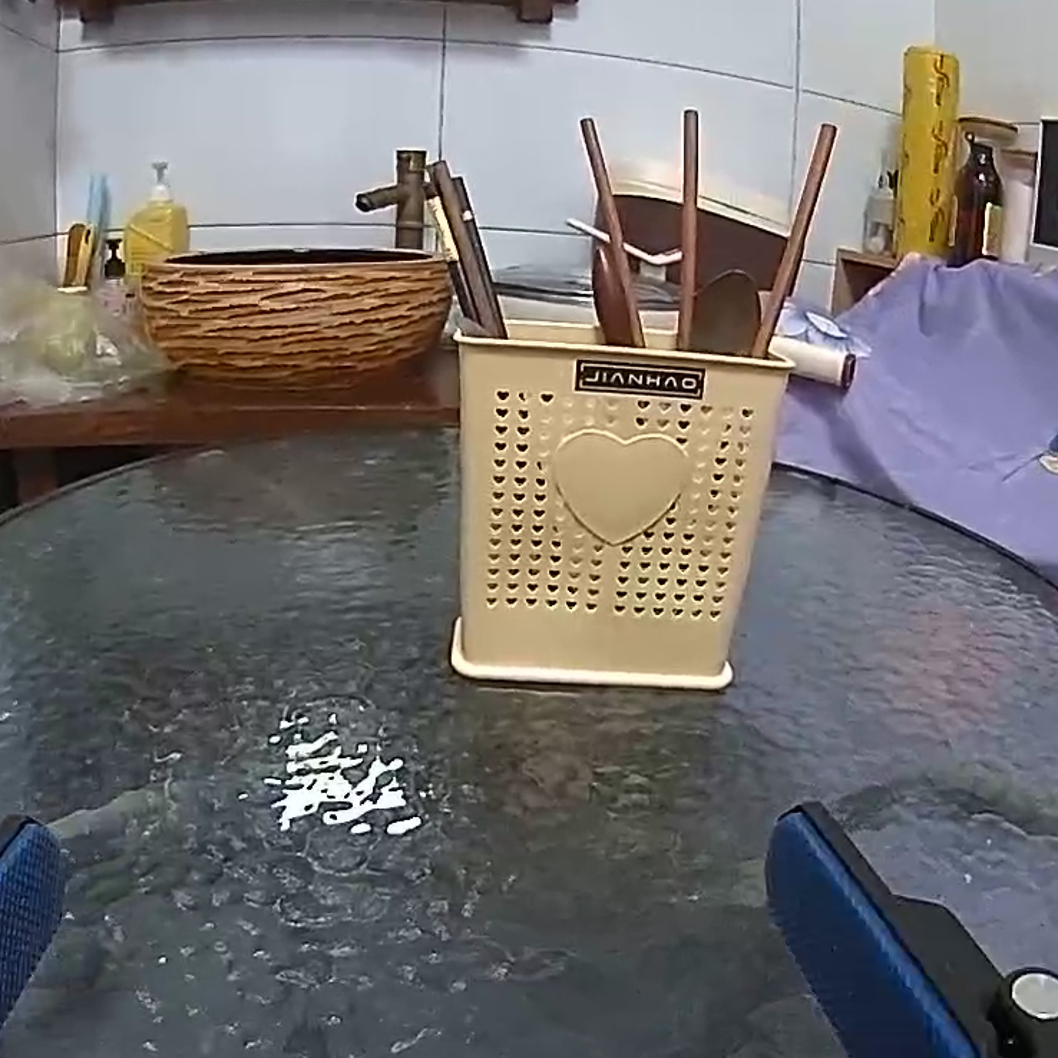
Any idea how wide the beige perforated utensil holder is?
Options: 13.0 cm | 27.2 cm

13.0 cm

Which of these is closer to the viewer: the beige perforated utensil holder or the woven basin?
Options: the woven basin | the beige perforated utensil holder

the beige perforated utensil holder

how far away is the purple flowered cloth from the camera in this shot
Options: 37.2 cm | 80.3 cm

80.3 cm

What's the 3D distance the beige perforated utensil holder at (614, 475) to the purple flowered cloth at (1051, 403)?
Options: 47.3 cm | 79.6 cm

79.6 cm

